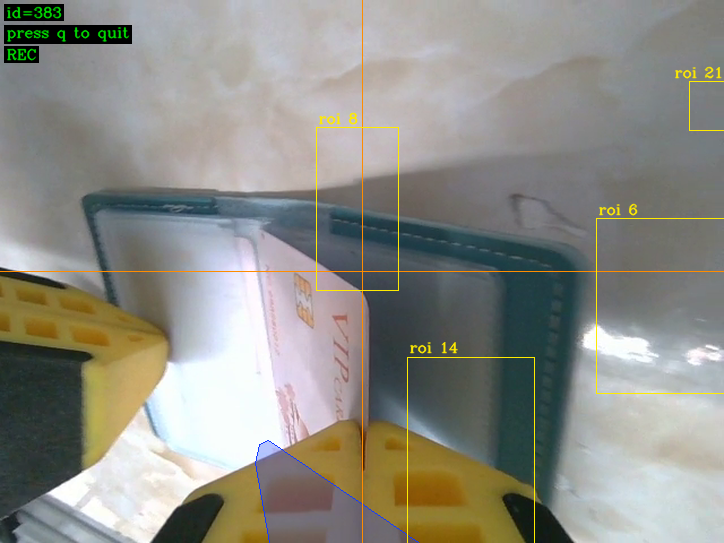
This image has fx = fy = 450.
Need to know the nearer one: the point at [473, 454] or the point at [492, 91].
The point at [492, 91].
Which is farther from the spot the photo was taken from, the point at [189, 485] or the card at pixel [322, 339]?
The point at [189, 485].
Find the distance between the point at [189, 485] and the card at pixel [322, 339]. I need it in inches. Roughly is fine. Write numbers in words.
Six inches.
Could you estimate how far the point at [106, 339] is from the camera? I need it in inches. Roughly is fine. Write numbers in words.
Five inches.
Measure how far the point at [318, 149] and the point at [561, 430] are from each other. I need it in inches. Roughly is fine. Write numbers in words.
Four inches.
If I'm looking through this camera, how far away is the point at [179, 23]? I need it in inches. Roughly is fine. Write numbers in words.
Four inches.
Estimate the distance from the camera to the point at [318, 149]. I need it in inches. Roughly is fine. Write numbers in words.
Four inches.
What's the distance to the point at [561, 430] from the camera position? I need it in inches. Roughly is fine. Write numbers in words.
Four inches.
